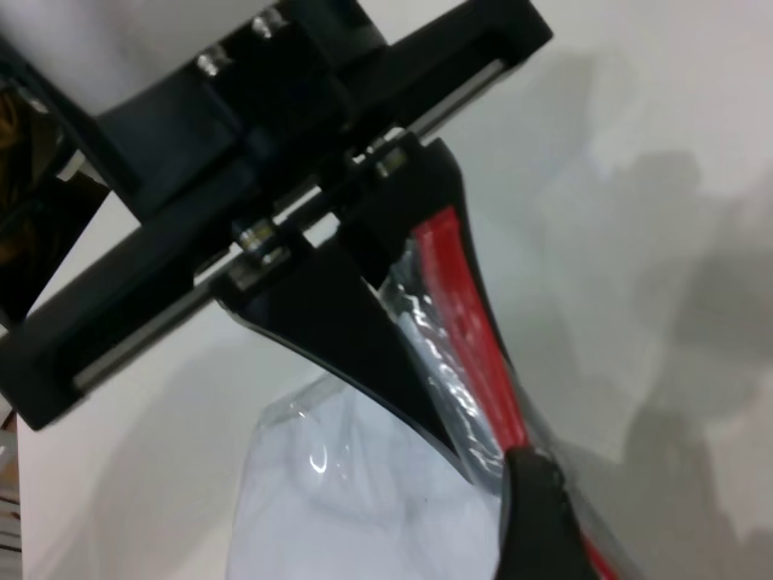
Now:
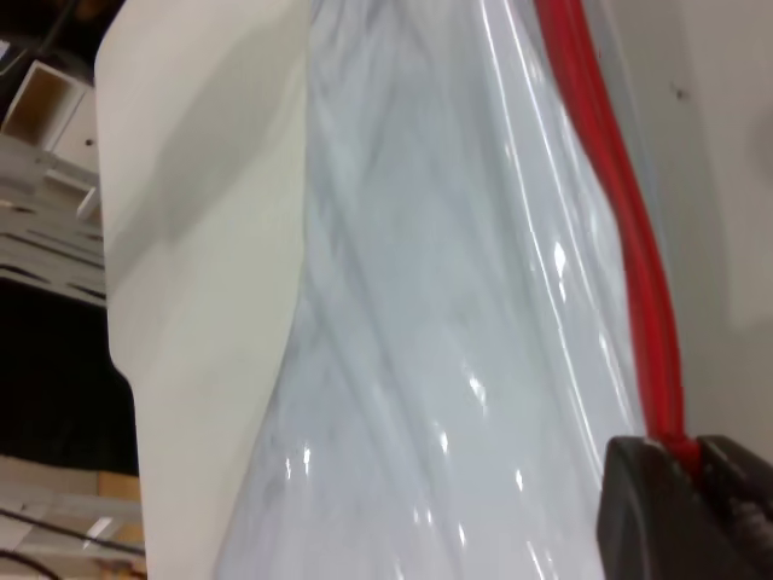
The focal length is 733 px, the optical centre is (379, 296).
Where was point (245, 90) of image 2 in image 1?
[218, 419]
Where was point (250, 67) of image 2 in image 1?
[223, 392]
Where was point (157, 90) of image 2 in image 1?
[106, 404]
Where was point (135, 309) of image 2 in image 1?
out of view
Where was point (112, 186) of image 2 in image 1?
[49, 518]
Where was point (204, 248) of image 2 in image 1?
out of view
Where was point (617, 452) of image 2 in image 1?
on the gripper
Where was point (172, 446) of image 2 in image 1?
out of view
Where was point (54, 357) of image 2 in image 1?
out of view
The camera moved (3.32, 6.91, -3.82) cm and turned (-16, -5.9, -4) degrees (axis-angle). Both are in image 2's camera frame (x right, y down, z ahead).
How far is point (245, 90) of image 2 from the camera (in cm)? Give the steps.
Match in image 1: (218, 419)
Lens distortion: small
With the camera's turn undone = (218, 419) rotated by (16, 5.9, 4) degrees = (296, 204)
Parallax in y = 204 − 90 = 114 px
Pixels from centre = 204 − 296 = -92 px
Depth = (focal length × move down − pixels from centre × move ahead) ÷ parallax = (733 × 6.91 − (-92) × (-3.82)) ÷ 114 = (5065.03 − 351.44) ÷ 114 = 4713.59 ÷ 114 = 41.3 cm
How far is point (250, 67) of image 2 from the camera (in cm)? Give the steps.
Match in image 1: (223, 392)
Lens distortion: small
With the camera's turn undone = (223, 392) rotated by (16, 5.9, 4) degrees = (301, 178)
Parallax in y = 178 − 67 = 111 px
Pixels from centre = 178 − 296 = -118 px
Depth = (focal length × move down − pixels from centre × move ahead) ÷ parallax = (733 × 6.91 − (-118) × (-3.82)) ÷ 111 = (5065.03 − 450.76) ÷ 111 = 4614.27 ÷ 111 = 41.6 cm
